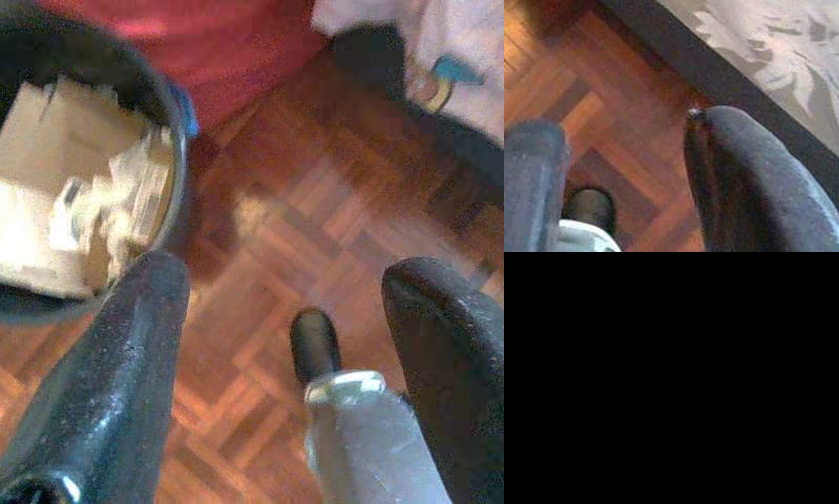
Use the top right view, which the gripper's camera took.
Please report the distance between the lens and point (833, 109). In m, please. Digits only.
0.350
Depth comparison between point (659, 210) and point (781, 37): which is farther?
point (659, 210)
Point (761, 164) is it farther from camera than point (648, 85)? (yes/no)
no
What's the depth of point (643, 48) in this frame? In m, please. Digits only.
0.669
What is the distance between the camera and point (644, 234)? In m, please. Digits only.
0.684
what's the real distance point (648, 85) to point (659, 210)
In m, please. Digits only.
0.171
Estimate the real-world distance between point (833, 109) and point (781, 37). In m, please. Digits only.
0.065
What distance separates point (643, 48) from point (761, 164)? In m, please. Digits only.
0.606
